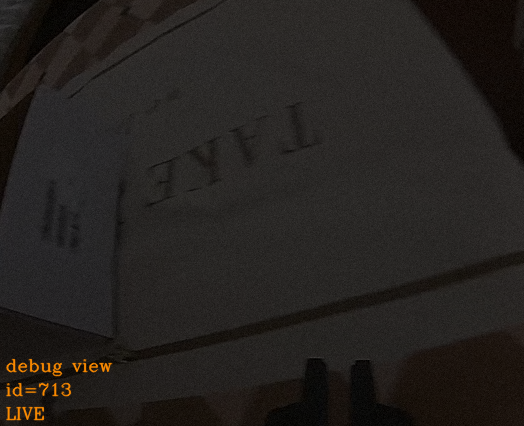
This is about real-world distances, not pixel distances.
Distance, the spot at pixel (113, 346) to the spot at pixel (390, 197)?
148 millimeters.

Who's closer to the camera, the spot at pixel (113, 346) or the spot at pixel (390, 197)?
The spot at pixel (390, 197).

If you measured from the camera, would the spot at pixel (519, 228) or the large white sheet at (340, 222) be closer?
The spot at pixel (519, 228).

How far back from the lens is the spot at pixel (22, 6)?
833 millimeters.

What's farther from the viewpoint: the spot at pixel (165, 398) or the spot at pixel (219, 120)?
The spot at pixel (219, 120).

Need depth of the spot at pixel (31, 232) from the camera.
171 millimeters.

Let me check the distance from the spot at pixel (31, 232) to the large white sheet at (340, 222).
135 millimeters.

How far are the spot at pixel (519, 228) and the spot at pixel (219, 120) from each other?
154 millimeters.

